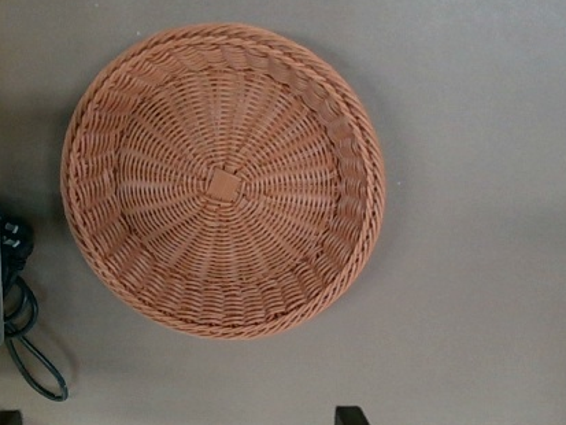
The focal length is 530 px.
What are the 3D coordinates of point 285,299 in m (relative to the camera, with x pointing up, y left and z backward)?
(-0.086, -0.002, -0.524)

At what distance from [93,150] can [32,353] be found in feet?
0.885

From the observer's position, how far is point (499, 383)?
1.950ft

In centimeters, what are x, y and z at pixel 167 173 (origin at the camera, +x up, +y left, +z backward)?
(3.8, 11.2, -51.0)

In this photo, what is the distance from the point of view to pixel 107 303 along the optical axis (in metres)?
0.576

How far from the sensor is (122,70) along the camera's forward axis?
1.452ft

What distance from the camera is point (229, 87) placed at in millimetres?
486

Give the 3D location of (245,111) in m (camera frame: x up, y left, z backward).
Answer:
(0.092, 0.035, -0.490)

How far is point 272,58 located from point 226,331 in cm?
26.0

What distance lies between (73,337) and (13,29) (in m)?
0.332

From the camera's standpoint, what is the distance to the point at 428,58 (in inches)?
19.17

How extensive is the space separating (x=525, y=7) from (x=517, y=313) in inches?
11.80

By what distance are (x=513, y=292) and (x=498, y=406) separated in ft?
0.472

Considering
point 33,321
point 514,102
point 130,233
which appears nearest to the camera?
point 514,102

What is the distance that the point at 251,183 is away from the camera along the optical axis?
20.11 inches

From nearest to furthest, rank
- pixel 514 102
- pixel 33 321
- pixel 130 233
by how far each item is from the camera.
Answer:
1. pixel 514 102
2. pixel 130 233
3. pixel 33 321

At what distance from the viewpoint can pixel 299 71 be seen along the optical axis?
44.7 centimetres

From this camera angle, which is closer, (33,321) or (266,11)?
(266,11)

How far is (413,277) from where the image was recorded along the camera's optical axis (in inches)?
21.88

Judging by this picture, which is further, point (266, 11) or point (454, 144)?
point (454, 144)

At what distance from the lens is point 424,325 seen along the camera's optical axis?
574 millimetres
